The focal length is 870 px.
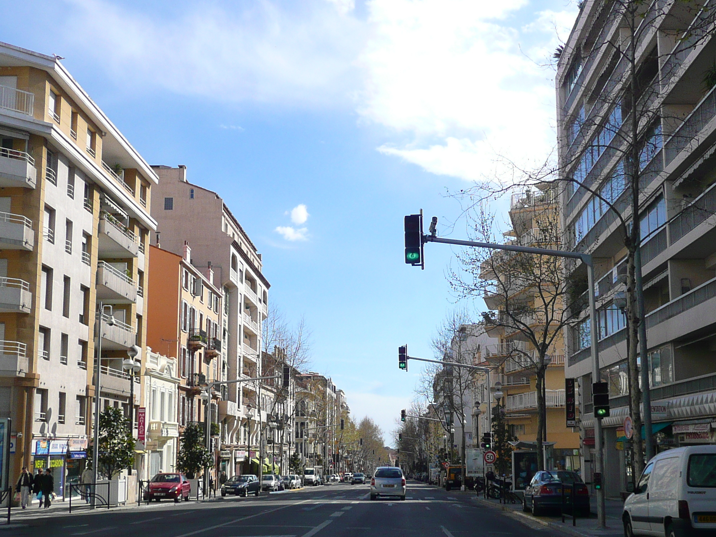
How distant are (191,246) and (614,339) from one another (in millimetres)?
47178

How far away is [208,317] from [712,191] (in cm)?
5197

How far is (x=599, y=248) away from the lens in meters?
41.3

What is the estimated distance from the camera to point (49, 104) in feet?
139

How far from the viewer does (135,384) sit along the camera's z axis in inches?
2118

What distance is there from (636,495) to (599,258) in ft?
89.7

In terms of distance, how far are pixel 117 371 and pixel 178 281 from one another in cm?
1361

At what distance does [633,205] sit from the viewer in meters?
22.7

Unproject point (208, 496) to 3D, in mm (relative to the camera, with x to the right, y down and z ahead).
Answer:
(-9583, 14609, 55969)

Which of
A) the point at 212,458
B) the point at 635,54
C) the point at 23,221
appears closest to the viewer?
the point at 635,54

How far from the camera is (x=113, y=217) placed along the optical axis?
51384 mm

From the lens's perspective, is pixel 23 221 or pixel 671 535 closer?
pixel 671 535

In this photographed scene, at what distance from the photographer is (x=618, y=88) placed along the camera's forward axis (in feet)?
109

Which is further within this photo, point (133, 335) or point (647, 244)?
point (133, 335)

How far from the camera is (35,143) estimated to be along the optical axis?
4164cm

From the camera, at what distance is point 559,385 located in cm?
7153

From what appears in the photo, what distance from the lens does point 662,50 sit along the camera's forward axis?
109 feet

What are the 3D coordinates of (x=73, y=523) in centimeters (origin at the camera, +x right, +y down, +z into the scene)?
(-888, 797, 2751)

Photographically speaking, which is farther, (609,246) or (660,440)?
(609,246)

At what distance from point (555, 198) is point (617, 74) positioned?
644 cm

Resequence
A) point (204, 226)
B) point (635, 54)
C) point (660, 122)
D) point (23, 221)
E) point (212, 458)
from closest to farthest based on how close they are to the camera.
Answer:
point (635, 54), point (660, 122), point (23, 221), point (212, 458), point (204, 226)

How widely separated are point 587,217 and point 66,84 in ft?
86.6

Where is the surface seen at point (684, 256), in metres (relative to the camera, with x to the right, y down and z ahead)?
(12.32, -0.45, 32.24)
